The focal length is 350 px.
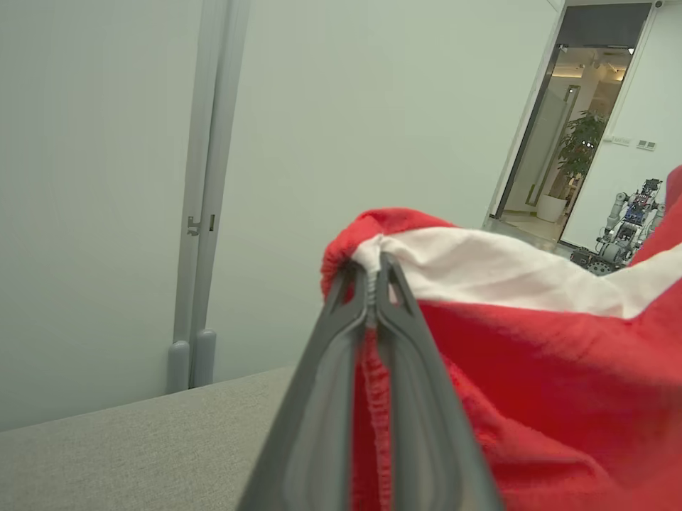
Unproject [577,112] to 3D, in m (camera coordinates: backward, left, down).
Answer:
(-3.399, -2.471, -1.500)

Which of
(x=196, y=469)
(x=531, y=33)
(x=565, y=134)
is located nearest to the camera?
(x=196, y=469)

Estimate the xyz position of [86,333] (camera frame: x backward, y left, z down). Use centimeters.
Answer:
(-58.3, 41.9, 12.8)

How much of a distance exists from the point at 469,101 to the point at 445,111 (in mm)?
100

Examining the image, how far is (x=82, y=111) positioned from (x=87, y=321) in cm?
32.8

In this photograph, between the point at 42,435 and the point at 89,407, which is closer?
the point at 42,435

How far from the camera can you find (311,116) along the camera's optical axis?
66.4 centimetres

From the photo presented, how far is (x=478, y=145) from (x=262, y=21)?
27.83 inches

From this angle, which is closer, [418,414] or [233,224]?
[418,414]

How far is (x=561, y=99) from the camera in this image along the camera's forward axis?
356.5cm

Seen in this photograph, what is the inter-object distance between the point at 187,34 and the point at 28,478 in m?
0.547

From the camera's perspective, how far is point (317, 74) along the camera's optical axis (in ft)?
2.083

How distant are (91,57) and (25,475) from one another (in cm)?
47.2

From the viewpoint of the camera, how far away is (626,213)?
2618 mm

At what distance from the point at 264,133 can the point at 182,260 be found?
0.887ft

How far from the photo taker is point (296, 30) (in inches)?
22.89

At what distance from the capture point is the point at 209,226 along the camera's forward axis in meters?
0.640

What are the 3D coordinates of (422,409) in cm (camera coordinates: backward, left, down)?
(-6.1, -1.4, 2.7)

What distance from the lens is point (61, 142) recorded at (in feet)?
1.515

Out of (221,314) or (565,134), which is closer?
(221,314)

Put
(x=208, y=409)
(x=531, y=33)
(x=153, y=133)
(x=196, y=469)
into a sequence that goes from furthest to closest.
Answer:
(x=531, y=33) > (x=153, y=133) > (x=208, y=409) > (x=196, y=469)

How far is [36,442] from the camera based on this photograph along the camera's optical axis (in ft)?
1.091

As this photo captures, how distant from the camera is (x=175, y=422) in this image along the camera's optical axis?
1.257 ft
